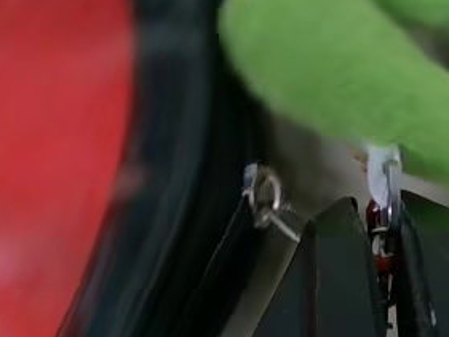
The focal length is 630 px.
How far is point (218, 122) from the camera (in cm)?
11.8
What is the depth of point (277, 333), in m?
0.07
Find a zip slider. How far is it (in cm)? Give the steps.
Location: (262, 186)
Opposite edges: (251, 165), (282, 234)
Size in pixels = √((282 − 251)² + (234 − 165)²) = 76 px
Physical size ≈ 1.4 cm
Distance = focal length × physical size ÷ size in pixels = 630 × 1.4 ÷ 76 = 11.6 cm
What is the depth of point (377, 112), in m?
0.09
